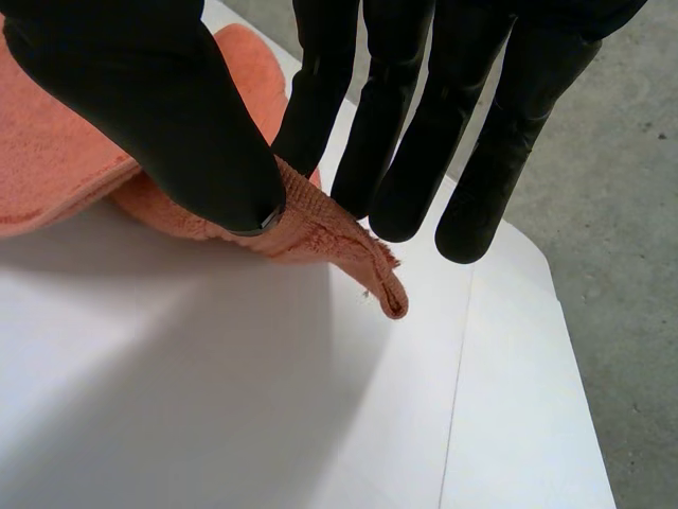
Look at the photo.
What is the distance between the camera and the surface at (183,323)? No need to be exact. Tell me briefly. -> Depth: 19 cm.
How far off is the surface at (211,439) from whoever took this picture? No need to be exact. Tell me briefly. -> Estimated at 16 cm.
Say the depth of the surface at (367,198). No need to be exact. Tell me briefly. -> Depth: 14 cm.
